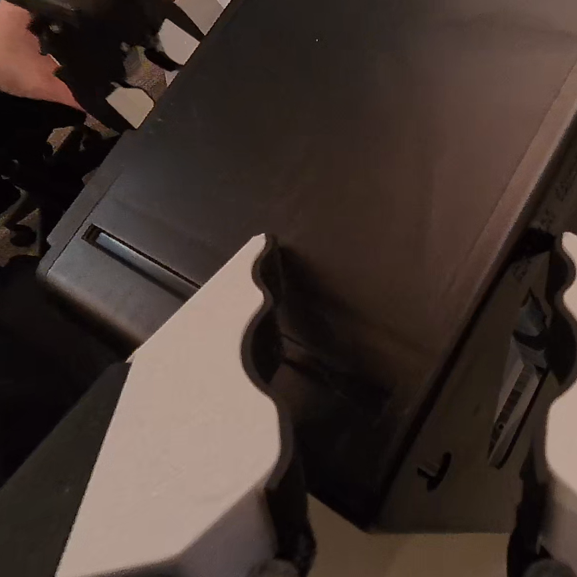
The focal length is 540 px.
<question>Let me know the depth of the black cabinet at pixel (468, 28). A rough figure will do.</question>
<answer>15cm.</answer>
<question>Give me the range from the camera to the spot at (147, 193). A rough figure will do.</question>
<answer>19cm.</answer>
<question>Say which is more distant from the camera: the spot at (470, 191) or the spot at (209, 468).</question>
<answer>The spot at (470, 191).</answer>
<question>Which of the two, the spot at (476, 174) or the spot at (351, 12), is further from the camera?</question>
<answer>The spot at (351, 12).</answer>
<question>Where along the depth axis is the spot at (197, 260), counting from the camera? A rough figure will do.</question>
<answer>17cm.</answer>
